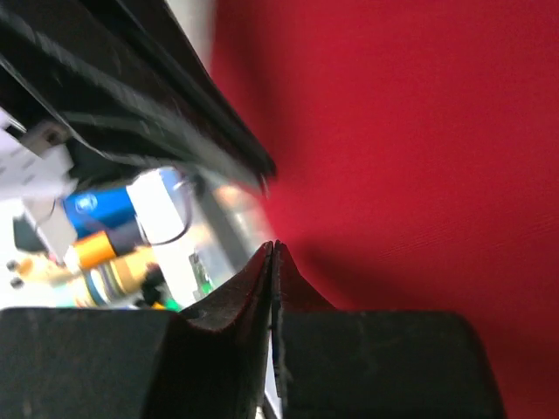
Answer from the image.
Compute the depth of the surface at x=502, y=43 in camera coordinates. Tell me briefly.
Estimated at 7.2 centimetres.
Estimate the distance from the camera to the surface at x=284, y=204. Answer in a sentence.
It's about 19.3 centimetres away.
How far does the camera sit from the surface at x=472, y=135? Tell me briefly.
About 8.6 centimetres.
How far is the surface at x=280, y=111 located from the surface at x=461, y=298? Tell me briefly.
11.1 centimetres
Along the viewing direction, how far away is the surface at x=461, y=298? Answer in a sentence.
The surface at x=461, y=298 sits about 10.9 centimetres away.
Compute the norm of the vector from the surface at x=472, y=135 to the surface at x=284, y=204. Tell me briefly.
11.8 centimetres or so.
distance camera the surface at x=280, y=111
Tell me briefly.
16.5 centimetres from the camera.
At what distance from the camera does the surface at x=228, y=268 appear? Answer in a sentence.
It's roughly 49.9 centimetres from the lens.
